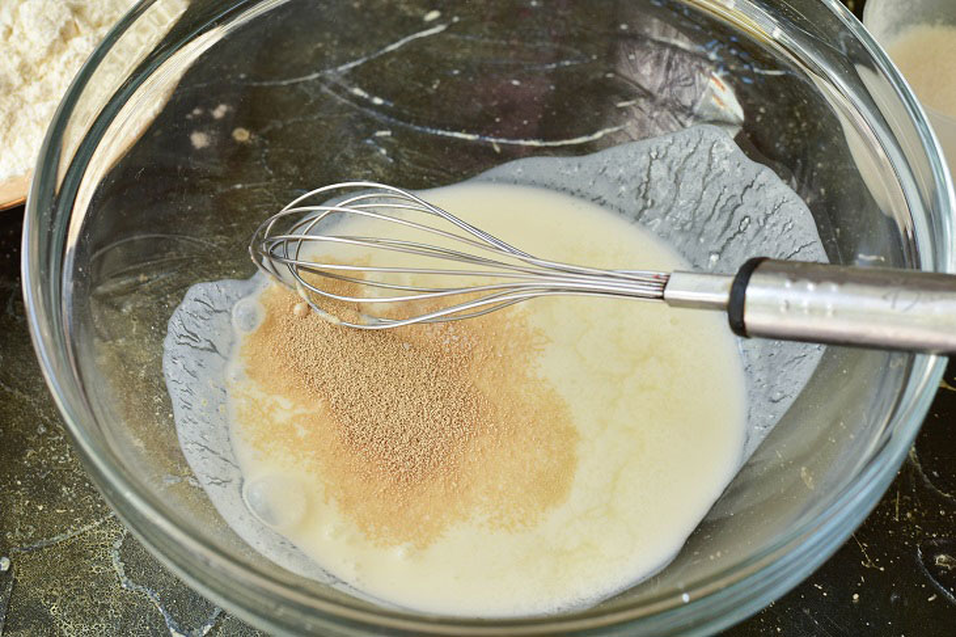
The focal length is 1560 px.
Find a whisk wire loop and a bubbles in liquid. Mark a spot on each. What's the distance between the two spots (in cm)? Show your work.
Whisk wire loop: at (418, 279), depth ≈ 50.8 cm
Bubbles in liquid: at (275, 500), depth ≈ 46.3 cm
Difference across the image ≈ 7.8 cm
Depth difference = 50.8 − 46.3 = 4.5 cm
Straight-line distance = √(difference across the image² + depth difference²) = √(7.8² + 4.5²) = 9.0 cm
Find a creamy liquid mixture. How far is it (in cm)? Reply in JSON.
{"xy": [491, 427], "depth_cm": 46.5}
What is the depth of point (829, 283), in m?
0.381
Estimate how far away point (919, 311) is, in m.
0.376
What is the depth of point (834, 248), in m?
0.479
